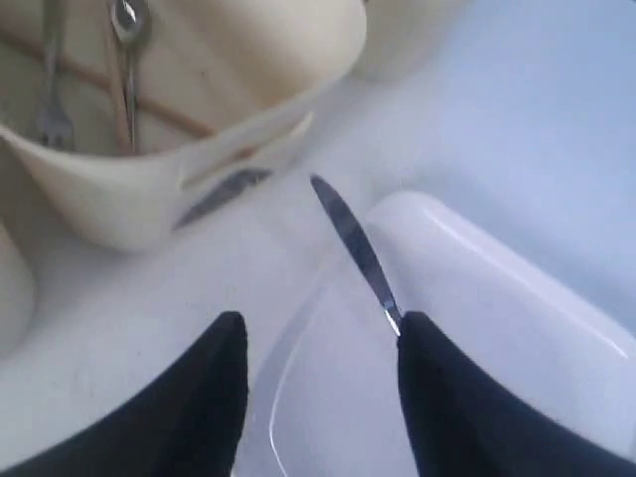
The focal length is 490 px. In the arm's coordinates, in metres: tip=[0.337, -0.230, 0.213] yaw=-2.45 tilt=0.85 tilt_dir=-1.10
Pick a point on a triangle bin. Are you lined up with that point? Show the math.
Triangle bin: pixel (130, 204)
Spot straight below the gripper: (238, 413)
Offset right in the picture ≈ -0.064 m
Offset up in the picture ≈ 0.075 m
Picture right, in the arm's axes = (cos(yaw), sin(yaw)) = (cos(-2.45), sin(-2.45)) = (-0.770, -0.638)
Picture up, in the arm's axes = (-sin(yaw), cos(yaw)) = (0.638, -0.770)
Move = offset right × picture right + offset up × picture up = -0.064 × (-0.770, -0.638) + 0.075 × (0.638, -0.770) = (0.097, -0.017) m
Goal = tip + move = (0.337, -0.230) + (0.097, -0.017) = (0.434, -0.247) m
Distance to move = √(0.097² + (-0.017)²) = 0.098 m
Lined up (within 0.02 m)? 0.098 ≥ 0.02, so no
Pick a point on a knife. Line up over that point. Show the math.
Knife: pixel (350, 243)
Spot straight below the gripper: (238, 413)
Offset right in the picture ≈ 0.069 m
Offset up in the picture ≈ 0.112 m
Picture right, in the arm's axes = (cos(yaw), sin(yaw)) = (cos(-2.45), sin(-2.45)) = (-0.770, -0.638)
Picture up, in the arm's axes = (-sin(yaw), cos(yaw)) = (0.638, -0.770)
Move = offset right × picture right + offset up × picture up = 0.069 × (-0.770, -0.638) + 0.112 × (0.638, -0.770) = (0.018, -0.130) m
Goal = tip + move = (0.337, -0.230) + (0.018, -0.130) = (0.355, -0.360) m
Distance to move = √(0.018² + (-0.130)²) = 0.131 m
Lined up to begin with (within 0.02 m)? 0.131 ≥ 0.02, so no
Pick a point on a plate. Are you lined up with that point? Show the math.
Plate: pixel (517, 299)
Spot straight below the gripper: (238, 413)
Offset right in the picture ≈ 0.193 m
Offset up in the picture ≈ 0.081 m
Picture right, in the arm's axes = (cos(yaw), sin(yaw)) = (cos(-2.45), sin(-2.45)) = (-0.770, -0.638)
Picture up, in the arm's axes = (-sin(yaw), cos(yaw)) = (0.638, -0.770)
Move = offset right × picture right + offset up × picture up = 0.193 × (-0.770, -0.638) + 0.081 × (0.638, -0.770) = (-0.097, -0.186) m
Goal = tip + move = (0.337, -0.230) + (-0.097, -0.186) = (0.240, -0.416) m
Distance to move = √((-0.097)² + (-0.186)²) = 0.210 m
Lined up (within 0.02 m)? 0.210 ≥ 0.02, so no
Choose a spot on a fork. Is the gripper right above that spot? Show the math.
Fork: pixel (55, 113)
Spot straight below the gripper: (238, 413)
Offset right in the picture ≈ -0.136 m
Offset up in the picture ≈ 0.183 m
Picture right, in the arm's axes = (cos(yaw), sin(yaw)) = (cos(-2.45), sin(-2.45)) = (-0.770, -0.638)
Picture up, in the arm's axes = (-sin(yaw), cos(yaw)) = (0.638, -0.770)
Move = offset right × picture right + offset up × picture up = -0.136 × (-0.770, -0.638) + 0.183 × (0.638, -0.770) = (0.221, -0.054) m
Goal = tip + move = (0.337, -0.230) + (0.221, -0.054) = (0.558, -0.284) m
Distance to move = √(0.221² + (-0.054)²) = 0.228 m
Lined up (within 0.02 m)? 0.228 ≥ 0.02, so no
